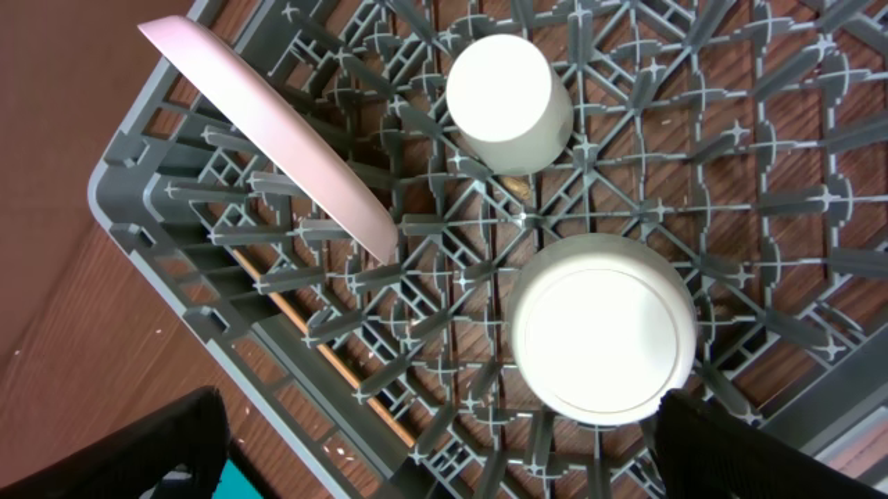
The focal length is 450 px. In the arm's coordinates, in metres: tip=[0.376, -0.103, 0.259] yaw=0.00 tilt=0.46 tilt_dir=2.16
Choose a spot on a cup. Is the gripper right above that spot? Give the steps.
Cup: at (602, 312)
Spot straight below the gripper: (521, 294)
Offset right in the picture ≈ 0.045 m
Offset up in the picture ≈ -0.008 m
Picture right, in the arm's axes = (cos(yaw), sin(yaw)) = (cos(0.00), sin(0.00)) = (1.000, 0.000)
Picture up, in the arm's axes = (-sin(yaw), cos(yaw)) = (0.000, 1.000)
Move = offset right × picture right + offset up × picture up = 0.045 × (1.000, 0.000) + (-0.008) × (0.000, 1.000) = (0.045, -0.008) m
Target = tip + move = (0.376, -0.103) + (0.045, -0.008) = (0.421, -0.111) m
Distance to move = √(0.045² + (-0.008)²) = 0.046 m
Lined up (within 0.02 m)? 0.046 ≥ 0.02, so no
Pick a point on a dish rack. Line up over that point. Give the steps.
Dish rack: at (744, 191)
Spot straight below the gripper: (521, 294)
Offset right in the picture ≈ 0.143 m
Offset up in the picture ≈ 0.064 m
Picture right, in the arm's axes = (cos(yaw), sin(yaw)) = (cos(0.00), sin(0.00)) = (1.000, 0.000)
Picture up, in the arm's axes = (-sin(yaw), cos(yaw)) = (0.000, 1.000)
Move = offset right × picture right + offset up × picture up = 0.143 × (1.000, 0.000) + 0.064 × (0.000, 1.000) = (0.143, 0.064) m
Target = tip + move = (0.376, -0.103) + (0.143, 0.064) = (0.519, -0.039) m
Distance to move = √(0.143² + 0.064²) = 0.157 m
Lined up to begin with (within 0.02 m)? 0.157 ≥ 0.02, so no
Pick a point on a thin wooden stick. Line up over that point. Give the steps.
Thin wooden stick: at (244, 262)
Spot straight below the gripper: (521, 294)
Offset right in the picture ≈ -0.256 m
Offset up in the picture ≈ 0.005 m
Picture right, in the arm's axes = (cos(yaw), sin(yaw)) = (cos(0.00), sin(0.00)) = (1.000, 0.000)
Picture up, in the arm's axes = (-sin(yaw), cos(yaw)) = (0.000, 1.000)
Move = offset right × picture right + offset up × picture up = -0.256 × (1.000, 0.000) + 0.005 × (0.000, 1.000) = (-0.256, 0.005) m
Target = tip + move = (0.376, -0.103) + (-0.256, 0.005) = (0.120, -0.098) m
Distance to move = √((-0.256)² + 0.005²) = 0.256 m
Lined up to begin with (within 0.02 m)? 0.256 ≥ 0.02, so no
